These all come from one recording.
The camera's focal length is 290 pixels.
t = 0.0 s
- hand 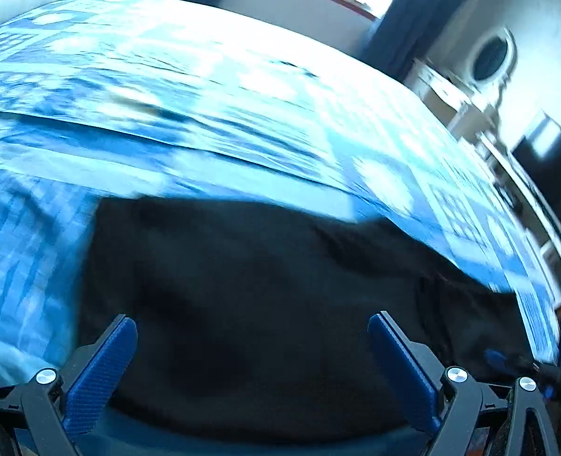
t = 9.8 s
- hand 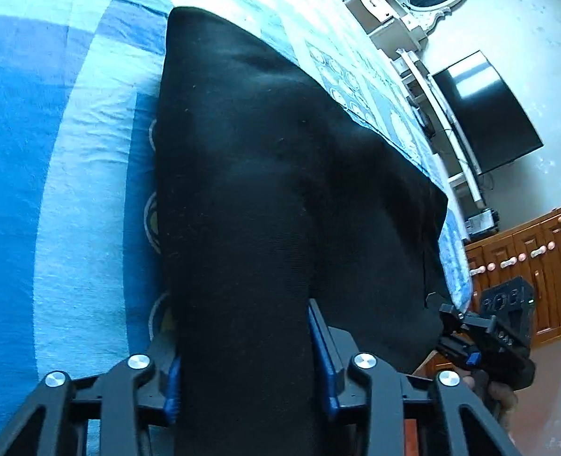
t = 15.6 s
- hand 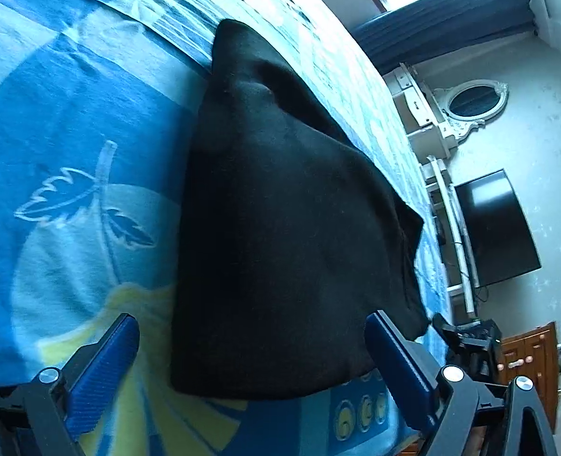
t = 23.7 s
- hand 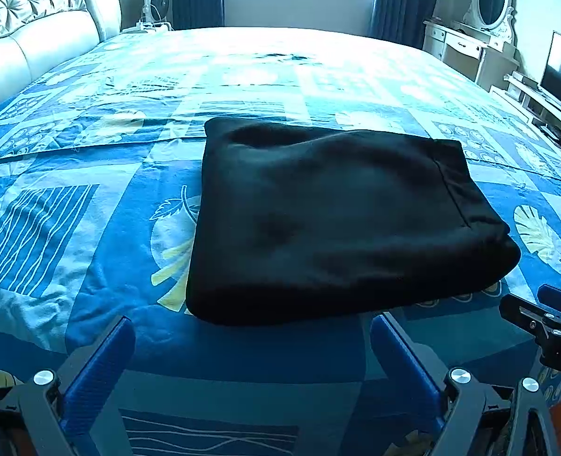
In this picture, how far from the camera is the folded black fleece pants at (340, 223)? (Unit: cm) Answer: 21.3
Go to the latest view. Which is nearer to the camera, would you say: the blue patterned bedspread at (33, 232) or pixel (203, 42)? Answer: blue patterned bedspread at (33, 232)
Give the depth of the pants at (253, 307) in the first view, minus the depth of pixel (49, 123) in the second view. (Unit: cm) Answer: 10.1
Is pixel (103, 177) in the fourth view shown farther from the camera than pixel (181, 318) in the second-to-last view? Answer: Yes.
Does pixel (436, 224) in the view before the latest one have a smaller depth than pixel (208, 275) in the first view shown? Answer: No.
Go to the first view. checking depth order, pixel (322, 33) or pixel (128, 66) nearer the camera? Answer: pixel (128, 66)
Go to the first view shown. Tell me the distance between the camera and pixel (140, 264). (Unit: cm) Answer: 18.3
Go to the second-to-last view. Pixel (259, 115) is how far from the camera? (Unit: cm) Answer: 15.2
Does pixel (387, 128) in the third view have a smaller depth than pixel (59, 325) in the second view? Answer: No.
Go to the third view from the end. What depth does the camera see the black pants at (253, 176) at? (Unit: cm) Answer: 10.9
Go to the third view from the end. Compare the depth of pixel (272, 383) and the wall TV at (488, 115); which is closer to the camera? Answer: pixel (272, 383)
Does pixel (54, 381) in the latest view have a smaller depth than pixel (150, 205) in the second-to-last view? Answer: Yes.
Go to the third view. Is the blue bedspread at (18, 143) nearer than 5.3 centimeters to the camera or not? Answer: No.
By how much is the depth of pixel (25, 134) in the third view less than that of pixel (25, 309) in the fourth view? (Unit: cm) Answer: 9.1
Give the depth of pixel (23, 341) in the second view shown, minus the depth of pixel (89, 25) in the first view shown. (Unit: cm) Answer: -43.2
